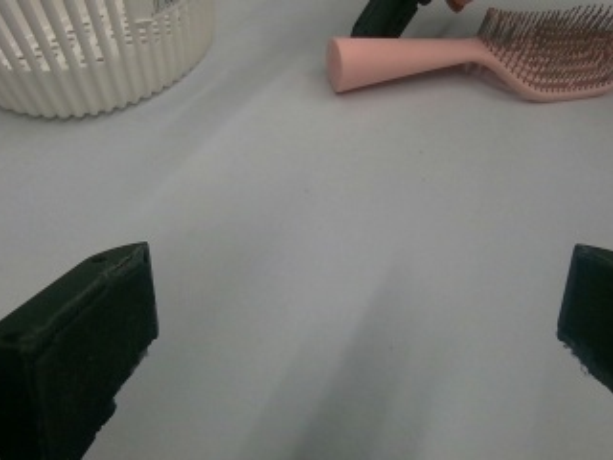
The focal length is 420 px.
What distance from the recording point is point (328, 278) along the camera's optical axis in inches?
7.02

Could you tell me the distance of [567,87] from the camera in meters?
0.269

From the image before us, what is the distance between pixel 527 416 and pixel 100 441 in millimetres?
149

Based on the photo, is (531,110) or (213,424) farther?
(531,110)

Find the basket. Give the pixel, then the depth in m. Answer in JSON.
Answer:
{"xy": [58, 58], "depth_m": 0.191}

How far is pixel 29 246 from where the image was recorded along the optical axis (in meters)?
0.177

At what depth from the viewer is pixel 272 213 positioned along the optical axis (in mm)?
197

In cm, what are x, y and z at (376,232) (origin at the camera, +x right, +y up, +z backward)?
(3.3, -0.1, -19.5)

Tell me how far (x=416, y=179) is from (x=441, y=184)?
1.3cm

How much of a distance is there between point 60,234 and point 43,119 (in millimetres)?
80

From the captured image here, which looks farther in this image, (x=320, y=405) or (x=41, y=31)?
(x=41, y=31)

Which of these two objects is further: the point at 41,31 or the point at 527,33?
the point at 527,33

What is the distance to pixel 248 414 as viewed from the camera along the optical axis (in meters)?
0.144

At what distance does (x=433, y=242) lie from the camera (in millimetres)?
194

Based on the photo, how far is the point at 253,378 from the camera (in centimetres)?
15.1

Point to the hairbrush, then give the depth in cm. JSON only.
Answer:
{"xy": [527, 52], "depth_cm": 27.9}

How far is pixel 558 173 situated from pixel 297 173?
0.485 ft

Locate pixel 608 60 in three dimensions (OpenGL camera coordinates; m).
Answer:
(0.212, 0.119, -0.283)

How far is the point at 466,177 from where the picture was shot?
8.72 inches
